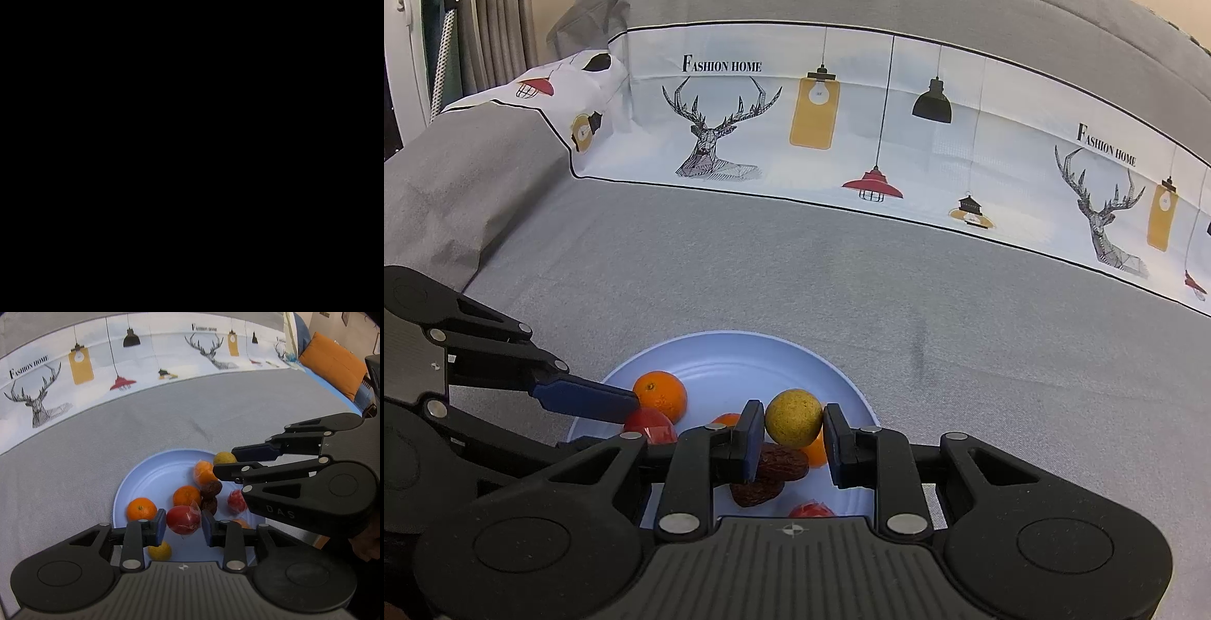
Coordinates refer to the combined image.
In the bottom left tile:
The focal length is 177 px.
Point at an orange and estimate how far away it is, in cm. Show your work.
Location: (141, 508)
Edges: (126, 510), (156, 507)
Size in pixels = sqrt((156 - 126)^2 + (510 - 507)^2) = 30 px
Real size: about 3.7 cm
Distance = focal length * real size / size in pixels = 177 * 3.7 / 30 = 21.8 cm
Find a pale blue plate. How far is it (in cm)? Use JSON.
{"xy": [143, 473], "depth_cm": 25.2}
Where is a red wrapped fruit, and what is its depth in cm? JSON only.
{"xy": [183, 519], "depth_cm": 14.2}
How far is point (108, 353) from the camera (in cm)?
40.6
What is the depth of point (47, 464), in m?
0.26
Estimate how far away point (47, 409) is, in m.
0.35
